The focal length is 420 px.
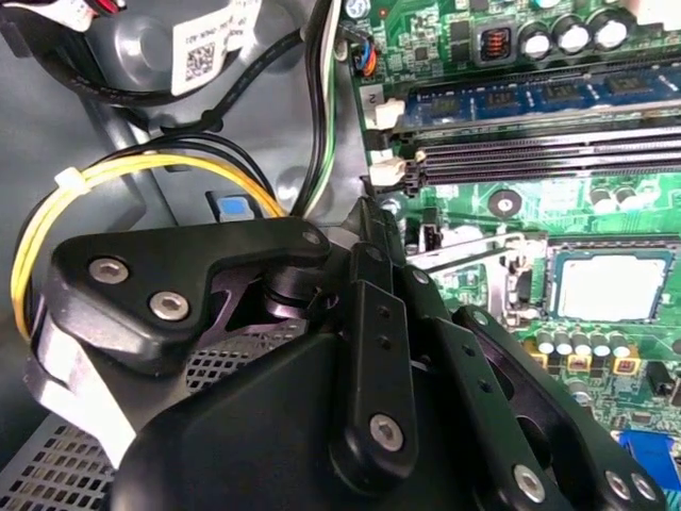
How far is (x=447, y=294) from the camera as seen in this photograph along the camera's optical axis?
0.192m

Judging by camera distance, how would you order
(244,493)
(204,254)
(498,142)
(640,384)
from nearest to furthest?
(244,493)
(204,254)
(498,142)
(640,384)

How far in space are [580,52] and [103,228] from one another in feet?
0.597

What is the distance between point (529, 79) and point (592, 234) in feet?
0.225

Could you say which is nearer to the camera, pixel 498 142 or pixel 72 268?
pixel 72 268

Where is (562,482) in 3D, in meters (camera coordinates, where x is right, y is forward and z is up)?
(0.045, 0.084, -0.046)

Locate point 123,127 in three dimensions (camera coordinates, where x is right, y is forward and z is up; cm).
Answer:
(-9.6, 18.6, 5.6)

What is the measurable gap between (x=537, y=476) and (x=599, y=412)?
18.7 cm

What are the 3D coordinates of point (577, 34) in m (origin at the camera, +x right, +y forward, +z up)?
(0.063, 0.110, 0.057)

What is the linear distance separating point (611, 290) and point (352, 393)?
0.454 ft

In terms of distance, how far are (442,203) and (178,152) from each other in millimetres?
98

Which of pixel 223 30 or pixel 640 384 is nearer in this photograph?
pixel 223 30

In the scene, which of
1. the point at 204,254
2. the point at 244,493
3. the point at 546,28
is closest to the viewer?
the point at 244,493

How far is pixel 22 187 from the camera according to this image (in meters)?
0.141

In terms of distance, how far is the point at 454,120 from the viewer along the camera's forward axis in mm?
114

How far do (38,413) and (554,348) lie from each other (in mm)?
208

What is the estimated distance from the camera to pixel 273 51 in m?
0.150

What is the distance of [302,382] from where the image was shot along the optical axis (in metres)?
0.074

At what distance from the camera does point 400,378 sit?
7.6 centimetres

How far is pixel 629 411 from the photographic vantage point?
21.1 cm

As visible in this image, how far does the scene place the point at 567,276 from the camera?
0.532 feet

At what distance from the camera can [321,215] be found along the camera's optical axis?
0.192 meters

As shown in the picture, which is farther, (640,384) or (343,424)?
(640,384)
